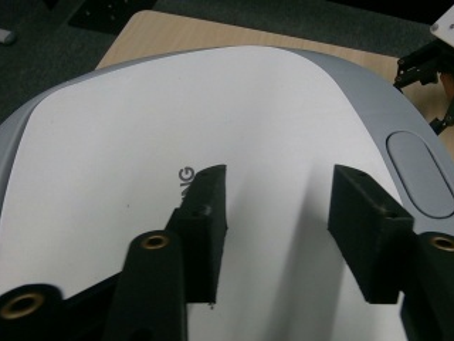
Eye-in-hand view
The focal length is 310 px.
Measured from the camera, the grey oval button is 13.0cm away.
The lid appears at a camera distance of 13.7cm.
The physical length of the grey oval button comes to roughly 4.1cm.
